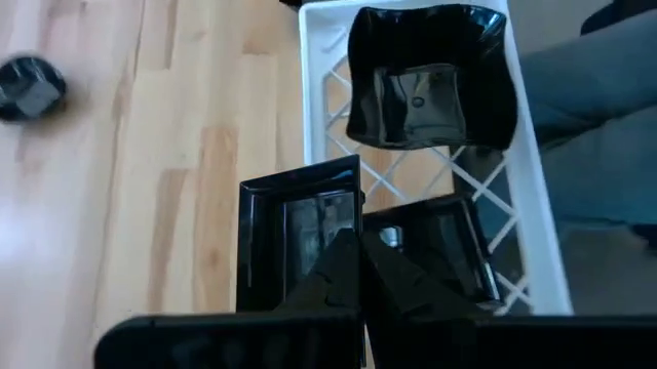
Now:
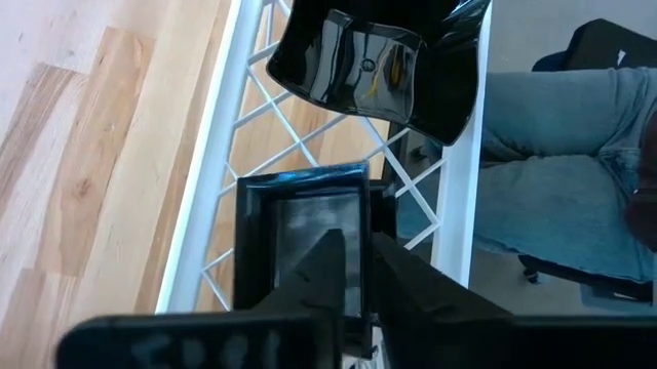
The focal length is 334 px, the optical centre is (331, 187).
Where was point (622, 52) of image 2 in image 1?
out of view
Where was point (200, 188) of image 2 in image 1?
hidden
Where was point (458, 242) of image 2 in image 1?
[540, 227]
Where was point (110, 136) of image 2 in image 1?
[223, 211]
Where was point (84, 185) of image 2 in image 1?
[214, 254]
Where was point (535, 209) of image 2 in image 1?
[630, 174]
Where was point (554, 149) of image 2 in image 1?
[633, 105]
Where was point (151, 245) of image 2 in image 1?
hidden
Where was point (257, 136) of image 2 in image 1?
hidden
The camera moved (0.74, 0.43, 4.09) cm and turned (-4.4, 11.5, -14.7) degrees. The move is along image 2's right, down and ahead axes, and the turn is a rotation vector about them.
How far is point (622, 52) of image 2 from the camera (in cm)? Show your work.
Match in image 1: out of view, so can't triangulate
Depth ≈ 71.1 cm
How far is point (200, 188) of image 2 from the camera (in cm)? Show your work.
Match in image 1: hidden, so can't triangulate
Depth ≈ 14.8 cm
